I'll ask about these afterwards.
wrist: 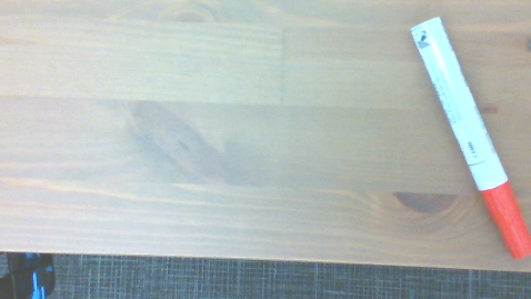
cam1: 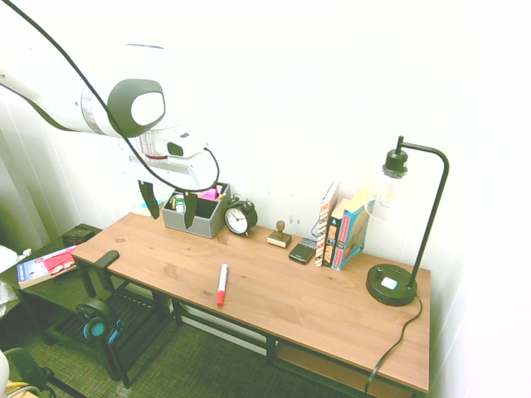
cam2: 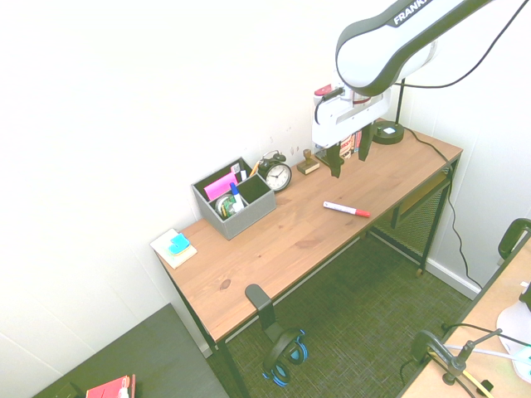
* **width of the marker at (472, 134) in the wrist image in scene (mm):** 16
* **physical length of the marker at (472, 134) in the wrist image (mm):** 132
